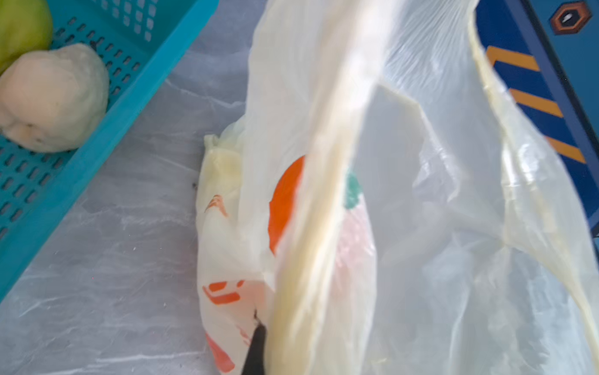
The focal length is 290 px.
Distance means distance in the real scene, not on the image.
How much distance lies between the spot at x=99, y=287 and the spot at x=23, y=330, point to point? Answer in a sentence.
Measured point to point, the spot at x=99, y=287 and the spot at x=23, y=330 are 5.2 centimetres apart.

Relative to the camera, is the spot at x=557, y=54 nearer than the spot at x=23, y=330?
No.

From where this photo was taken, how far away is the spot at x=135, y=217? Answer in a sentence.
The spot at x=135, y=217 appears at a camera distance of 24.2 centimetres.

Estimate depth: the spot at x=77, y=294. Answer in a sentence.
The camera sees the spot at x=77, y=294 at a depth of 21.5 centimetres.

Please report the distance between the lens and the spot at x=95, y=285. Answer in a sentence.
The camera sees the spot at x=95, y=285 at a depth of 22.1 centimetres.

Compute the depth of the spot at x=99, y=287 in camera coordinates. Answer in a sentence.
Looking through the camera, the spot at x=99, y=287 is about 22.2 centimetres away.

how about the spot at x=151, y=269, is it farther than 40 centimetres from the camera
No.

